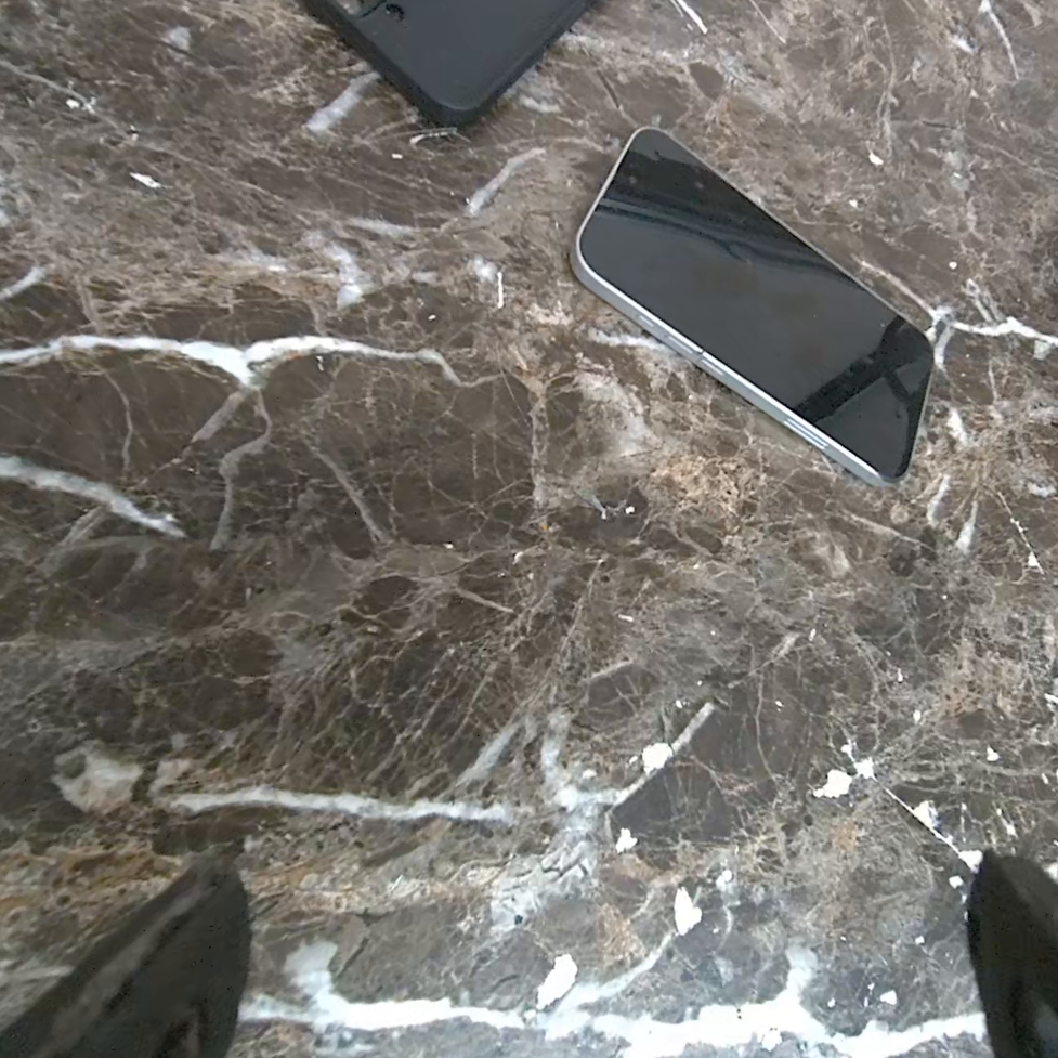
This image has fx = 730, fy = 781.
Q: Rotate the picture 90 degrees anticlockwise: which edge, top or bottom, is the bare phone now closer to?
A: top
Q: If the robot shifts sideways to the camera's left, does it go toward or away from the bare phone?
A: away from
